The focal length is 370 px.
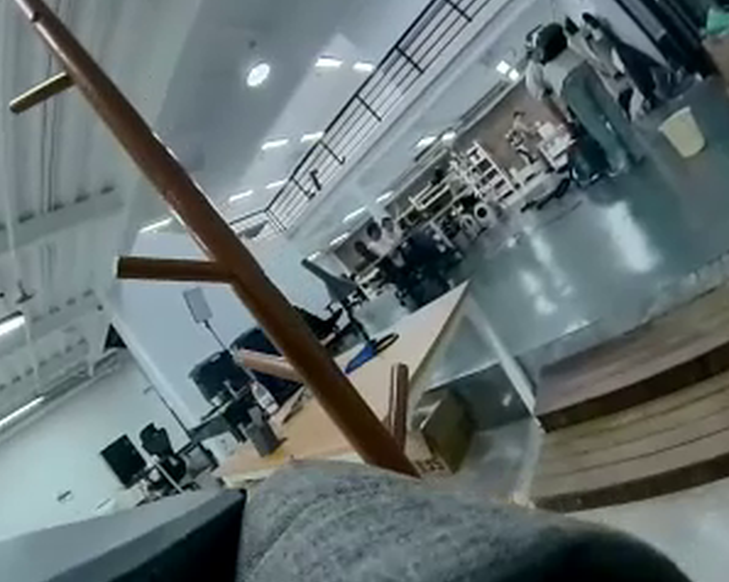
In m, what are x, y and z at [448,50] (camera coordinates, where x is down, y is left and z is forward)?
(-3.406, -1.346, 4.987)

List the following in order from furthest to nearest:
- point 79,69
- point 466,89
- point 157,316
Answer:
1. point 466,89
2. point 157,316
3. point 79,69

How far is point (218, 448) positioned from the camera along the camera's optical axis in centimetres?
326.7

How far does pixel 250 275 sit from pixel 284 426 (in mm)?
1259

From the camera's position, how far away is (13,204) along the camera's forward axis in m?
1.648

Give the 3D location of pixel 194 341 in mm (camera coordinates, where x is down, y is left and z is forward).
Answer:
(566, 1906, 3849)

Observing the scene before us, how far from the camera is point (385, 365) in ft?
4.337

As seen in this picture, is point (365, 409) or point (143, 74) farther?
point (143, 74)

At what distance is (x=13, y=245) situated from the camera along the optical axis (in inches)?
69.42

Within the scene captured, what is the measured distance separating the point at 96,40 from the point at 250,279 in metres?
2.121

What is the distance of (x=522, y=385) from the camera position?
159.2 cm

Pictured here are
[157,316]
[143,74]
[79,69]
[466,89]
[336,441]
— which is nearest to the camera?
[79,69]

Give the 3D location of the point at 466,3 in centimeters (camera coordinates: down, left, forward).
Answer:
(-390.4, -159.4, 457.7)

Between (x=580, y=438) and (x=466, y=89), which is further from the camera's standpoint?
(x=466, y=89)

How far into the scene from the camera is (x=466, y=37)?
15.785 feet

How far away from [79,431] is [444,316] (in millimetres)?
4836

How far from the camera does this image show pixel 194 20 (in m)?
1.602

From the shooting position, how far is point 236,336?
4122mm

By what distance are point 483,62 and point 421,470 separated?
5.348 meters

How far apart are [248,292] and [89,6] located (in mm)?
2018

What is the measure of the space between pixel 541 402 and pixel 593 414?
21.7 centimetres

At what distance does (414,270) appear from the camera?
4.565 metres

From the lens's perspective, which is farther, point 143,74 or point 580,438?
point 143,74
